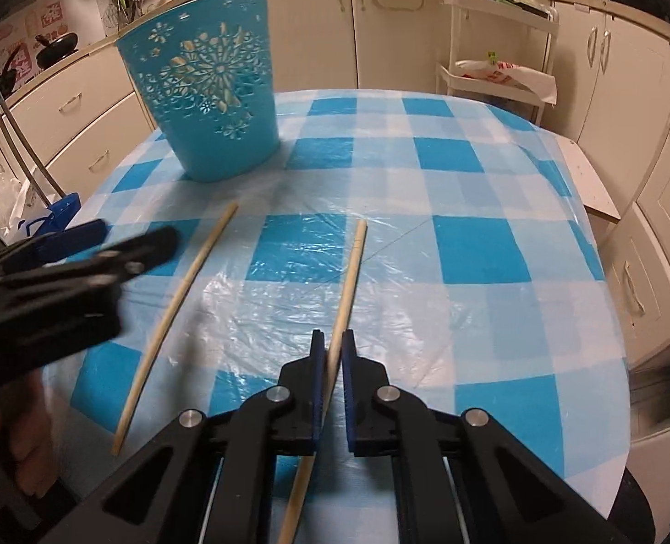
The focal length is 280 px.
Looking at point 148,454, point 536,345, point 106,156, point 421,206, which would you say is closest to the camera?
point 148,454

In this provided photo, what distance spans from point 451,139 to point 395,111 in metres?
0.085

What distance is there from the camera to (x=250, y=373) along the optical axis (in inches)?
5.03

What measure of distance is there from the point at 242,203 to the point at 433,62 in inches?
39.98

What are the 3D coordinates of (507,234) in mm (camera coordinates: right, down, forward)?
(115, -25, 163)

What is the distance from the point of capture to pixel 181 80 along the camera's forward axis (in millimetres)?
143

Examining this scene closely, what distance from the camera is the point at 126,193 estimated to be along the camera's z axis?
246mm

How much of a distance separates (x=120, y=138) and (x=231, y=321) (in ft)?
4.841

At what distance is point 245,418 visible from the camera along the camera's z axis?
6.6 centimetres

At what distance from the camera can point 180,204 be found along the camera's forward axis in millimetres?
216

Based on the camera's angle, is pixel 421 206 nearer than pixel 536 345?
No

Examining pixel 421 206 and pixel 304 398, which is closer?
pixel 304 398

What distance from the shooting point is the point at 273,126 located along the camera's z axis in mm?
233

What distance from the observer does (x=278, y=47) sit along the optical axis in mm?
836

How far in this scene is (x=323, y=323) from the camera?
0.464ft

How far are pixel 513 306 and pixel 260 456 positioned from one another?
0.141 meters

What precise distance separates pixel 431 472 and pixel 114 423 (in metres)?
0.167

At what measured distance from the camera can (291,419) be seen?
2.81 inches

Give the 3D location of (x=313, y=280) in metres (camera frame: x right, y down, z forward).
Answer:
(-0.012, 0.005, 0.159)

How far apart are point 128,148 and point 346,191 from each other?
1477mm

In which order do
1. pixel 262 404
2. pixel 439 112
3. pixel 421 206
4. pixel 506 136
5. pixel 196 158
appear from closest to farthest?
pixel 262 404 → pixel 421 206 → pixel 196 158 → pixel 506 136 → pixel 439 112

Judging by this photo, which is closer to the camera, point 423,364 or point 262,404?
point 262,404

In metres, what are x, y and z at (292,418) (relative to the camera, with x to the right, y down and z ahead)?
(-0.012, 0.042, 0.072)
